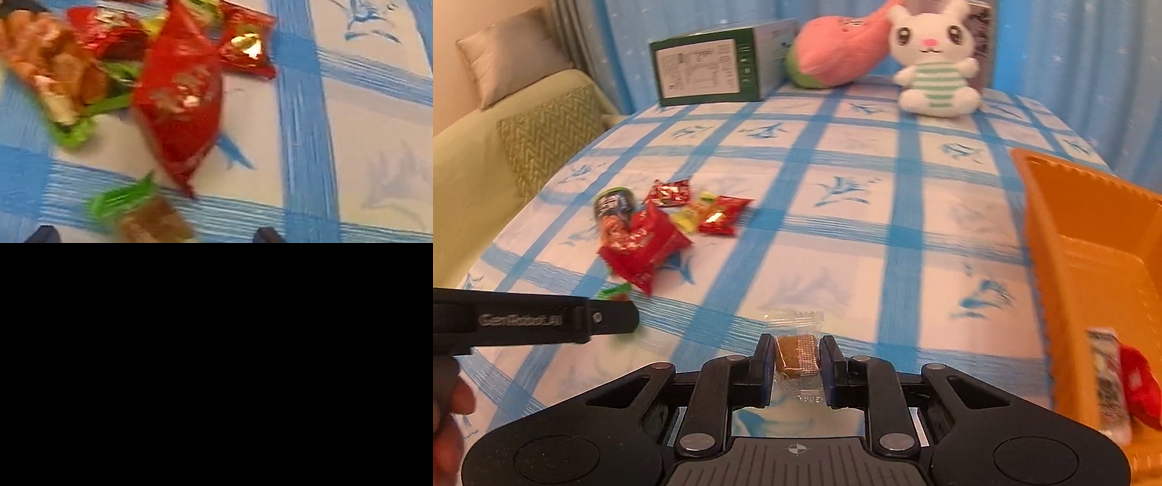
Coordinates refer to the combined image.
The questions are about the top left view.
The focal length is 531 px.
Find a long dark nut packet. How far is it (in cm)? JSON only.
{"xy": [22, 29], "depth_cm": 20.7}
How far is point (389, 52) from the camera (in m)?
0.30
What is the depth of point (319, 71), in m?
0.28
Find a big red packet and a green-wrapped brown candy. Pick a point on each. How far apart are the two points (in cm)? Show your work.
Big red packet: pixel (183, 95), depth ≈ 18.5 cm
Green-wrapped brown candy: pixel (151, 231), depth ≈ 17.5 cm
Gap across the image ≈ 4.8 cm
Depth gap = 18.5 − 17.5 = 1.0 cm
Total distance = √(gap across the image² + depth gap²) = √(4.8² + 1.0²) = 4.9 cm
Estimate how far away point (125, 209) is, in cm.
17.8
